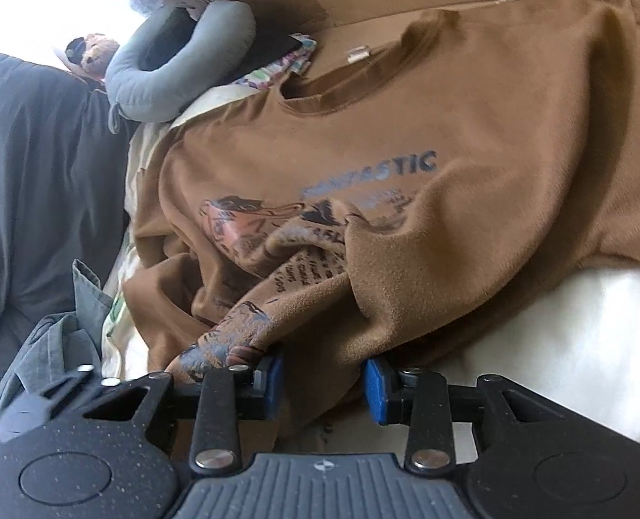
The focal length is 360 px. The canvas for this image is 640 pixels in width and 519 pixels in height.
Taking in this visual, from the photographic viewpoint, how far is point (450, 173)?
0.665ft

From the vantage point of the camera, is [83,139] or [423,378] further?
[83,139]

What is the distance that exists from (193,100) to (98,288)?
0.343 meters

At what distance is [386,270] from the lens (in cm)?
12.9

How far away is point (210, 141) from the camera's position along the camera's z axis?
1.431 feet

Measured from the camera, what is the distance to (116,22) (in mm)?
601

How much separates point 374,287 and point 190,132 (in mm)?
427

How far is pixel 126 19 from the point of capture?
1.909ft

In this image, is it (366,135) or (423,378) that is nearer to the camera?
(423,378)

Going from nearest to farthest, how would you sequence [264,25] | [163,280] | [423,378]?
[423,378] < [163,280] < [264,25]

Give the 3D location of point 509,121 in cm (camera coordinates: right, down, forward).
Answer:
(11.6, -8.4, 19.3)

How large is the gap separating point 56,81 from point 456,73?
2.440 feet

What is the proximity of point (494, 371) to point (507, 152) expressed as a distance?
0.398 feet

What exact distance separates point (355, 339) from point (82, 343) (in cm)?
54.9

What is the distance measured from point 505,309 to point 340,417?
0.105 m

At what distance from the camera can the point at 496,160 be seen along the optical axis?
19.0 centimetres

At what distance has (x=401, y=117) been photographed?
10.39 inches

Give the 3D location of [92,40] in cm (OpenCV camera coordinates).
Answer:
(-50.2, -48.2, 59.1)

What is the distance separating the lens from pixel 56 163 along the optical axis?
556mm

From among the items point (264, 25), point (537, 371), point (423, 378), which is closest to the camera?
point (423, 378)

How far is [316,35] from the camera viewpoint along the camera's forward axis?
1.817 ft

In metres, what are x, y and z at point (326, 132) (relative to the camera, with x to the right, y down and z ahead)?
(0.005, -0.115, 0.320)

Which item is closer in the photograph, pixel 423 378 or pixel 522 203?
pixel 423 378
